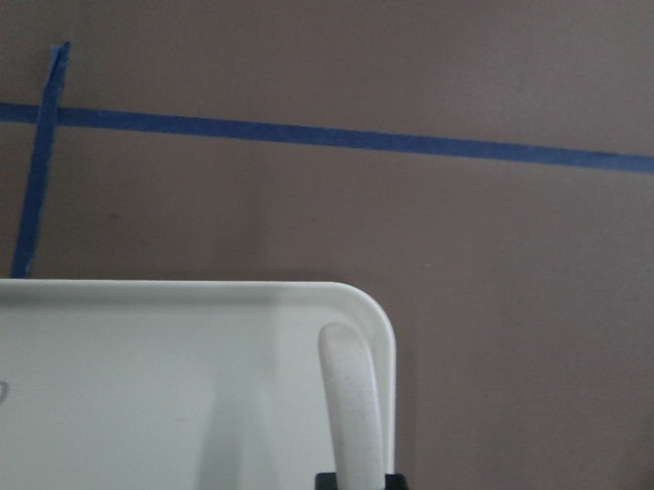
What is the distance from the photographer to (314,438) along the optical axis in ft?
0.766

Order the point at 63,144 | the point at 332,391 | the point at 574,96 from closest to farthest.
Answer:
the point at 332,391, the point at 63,144, the point at 574,96

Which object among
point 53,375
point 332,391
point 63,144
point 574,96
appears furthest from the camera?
point 574,96

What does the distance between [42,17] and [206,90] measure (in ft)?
0.321

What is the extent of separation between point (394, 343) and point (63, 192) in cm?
18.8

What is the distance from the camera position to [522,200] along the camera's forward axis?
0.262 metres

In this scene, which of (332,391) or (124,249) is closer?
(332,391)

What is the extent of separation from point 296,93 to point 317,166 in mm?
43

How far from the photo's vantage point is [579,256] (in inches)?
10.24

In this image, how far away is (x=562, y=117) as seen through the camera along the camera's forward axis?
0.270 meters

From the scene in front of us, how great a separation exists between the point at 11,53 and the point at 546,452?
13.84 inches

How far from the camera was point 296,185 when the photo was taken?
9.99 inches

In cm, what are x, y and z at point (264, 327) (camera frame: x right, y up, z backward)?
(-3.2, -4.0, -23.9)

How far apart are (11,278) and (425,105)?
234 millimetres

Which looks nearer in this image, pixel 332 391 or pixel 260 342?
pixel 332 391

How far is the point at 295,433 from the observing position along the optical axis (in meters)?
0.233

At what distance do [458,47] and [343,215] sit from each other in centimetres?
11.9

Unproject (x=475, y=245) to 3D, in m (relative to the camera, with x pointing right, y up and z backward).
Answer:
(0.080, 0.001, -0.256)

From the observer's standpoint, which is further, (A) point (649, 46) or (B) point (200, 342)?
(A) point (649, 46)

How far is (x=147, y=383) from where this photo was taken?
231 mm

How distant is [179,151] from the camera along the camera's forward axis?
0.252 meters

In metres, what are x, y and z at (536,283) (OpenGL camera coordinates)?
(0.113, -0.020, -0.256)

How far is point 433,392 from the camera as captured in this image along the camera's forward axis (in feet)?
0.801
